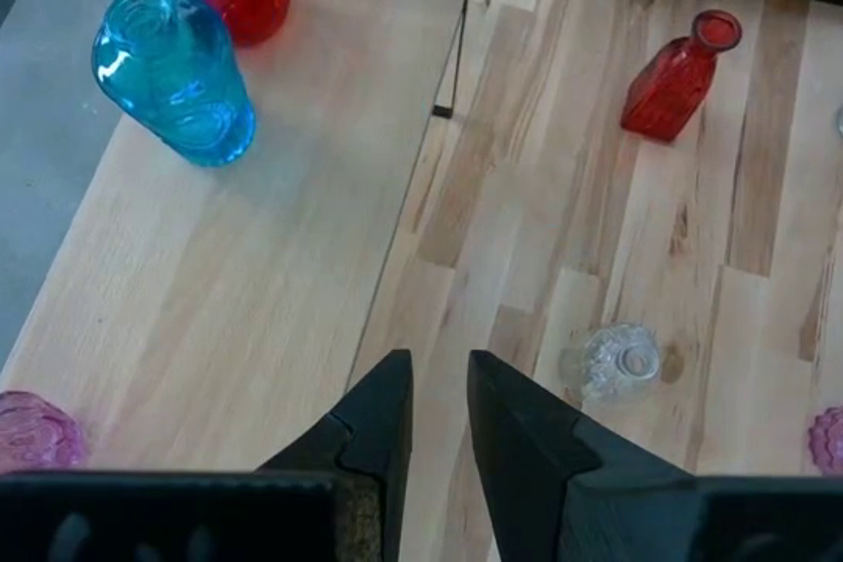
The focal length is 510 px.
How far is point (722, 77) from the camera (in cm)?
49.1
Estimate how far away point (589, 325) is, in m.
0.436
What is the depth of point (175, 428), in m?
0.281
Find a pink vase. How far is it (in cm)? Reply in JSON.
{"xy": [7, 431], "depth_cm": 23.4}
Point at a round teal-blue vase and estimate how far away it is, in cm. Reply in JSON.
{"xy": [166, 71], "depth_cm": 23.4}
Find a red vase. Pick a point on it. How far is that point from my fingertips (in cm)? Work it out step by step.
Where the fingertips would meet: pixel (447, 373), depth ≈ 11.0 cm
Red vase: pixel (668, 88), depth ≈ 42.7 cm
Forward = object depth − fingertip depth = 42.7 − 11.0 = 31.7 cm
Right of the fingertips ≈ 21.9 cm
Down from the fingertips ≈ -18.7 cm
Straight-line distance = √(forward² + right² + down²) = √(31.7² + 21.9² + (-18.7)²) = 42.8 cm
